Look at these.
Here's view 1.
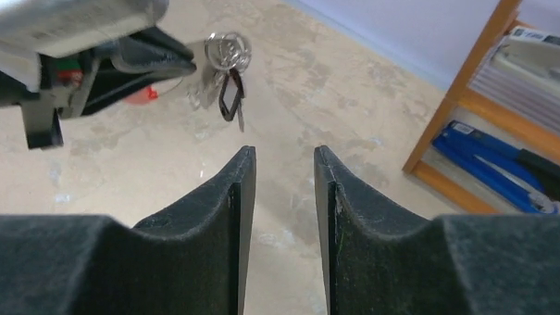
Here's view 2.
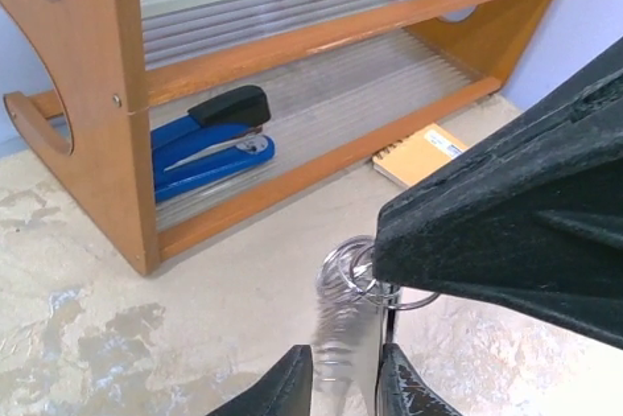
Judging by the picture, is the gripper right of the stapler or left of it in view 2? Right
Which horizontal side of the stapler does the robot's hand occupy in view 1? Left
